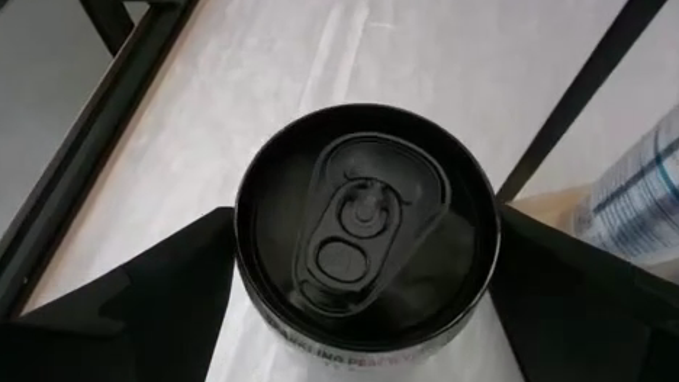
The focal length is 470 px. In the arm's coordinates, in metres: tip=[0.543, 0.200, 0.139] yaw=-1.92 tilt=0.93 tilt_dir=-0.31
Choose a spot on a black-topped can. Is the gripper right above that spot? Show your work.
Black-topped can: pixel (370, 231)
Going straight down, the gripper lands at: (355, 225)
Error right in the image ≈ 0.003 m
Error up in the image ≈ -0.008 m
Image right, in the arm's axes = (cos(yaw), sin(yaw)) = (cos(-1.92), sin(-1.92)) = (-0.342, -0.940)
Image up, in the arm's axes = (-sin(yaw), cos(yaw)) = (0.940, -0.342)
Move = error right × image right + error up × image up = 0.003 × (-0.342, -0.940) + (-0.008) × (0.940, -0.342) = (-0.009, 0.000) m
New position = tip + move = (0.543, 0.200) + (-0.009, 0.000) = (0.534, 0.200) m
Length of the move = √((-0.009)² + 0.000²) = 0.009 m
Lined up (within 0.02 m)? 0.009 < 0.02, so yes
